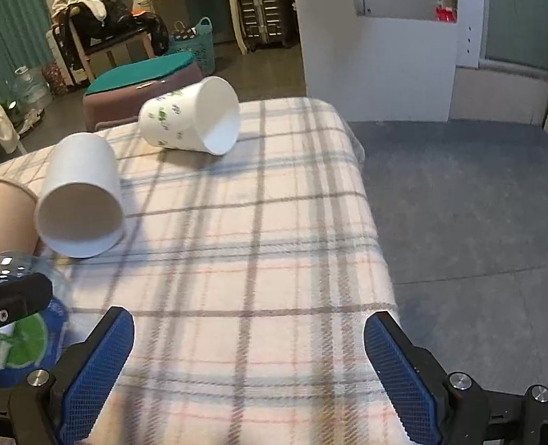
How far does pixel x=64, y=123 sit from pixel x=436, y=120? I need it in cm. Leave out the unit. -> 225.7
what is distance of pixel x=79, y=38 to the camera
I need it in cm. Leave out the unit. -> 135.7
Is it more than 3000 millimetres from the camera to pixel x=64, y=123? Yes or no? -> No.
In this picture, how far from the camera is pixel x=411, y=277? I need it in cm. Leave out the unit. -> 75.6
